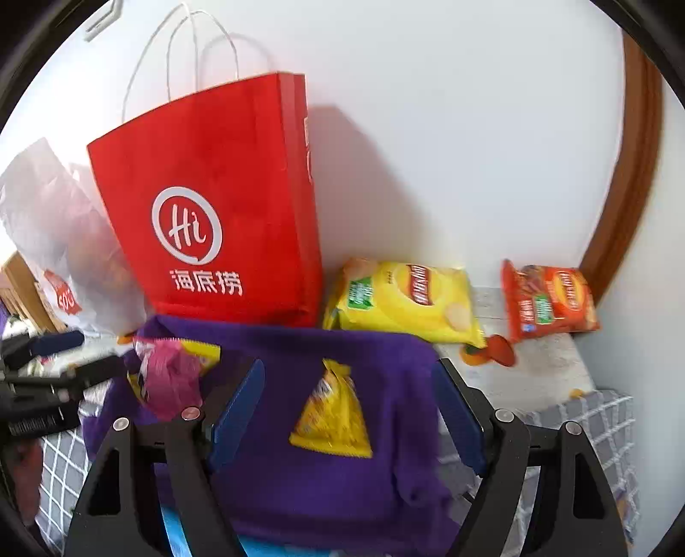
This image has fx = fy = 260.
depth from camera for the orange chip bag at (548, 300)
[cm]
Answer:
Estimated at 29.2 cm.
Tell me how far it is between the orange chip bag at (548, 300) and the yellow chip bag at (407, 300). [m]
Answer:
About 0.213 m, straight-line.
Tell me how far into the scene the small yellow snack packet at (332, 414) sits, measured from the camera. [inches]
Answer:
Estimated at 7.6 in.
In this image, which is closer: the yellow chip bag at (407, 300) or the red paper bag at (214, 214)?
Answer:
Looks like the red paper bag.
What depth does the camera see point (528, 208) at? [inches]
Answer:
11.5 in or so.
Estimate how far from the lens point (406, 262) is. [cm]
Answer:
35.6 cm.
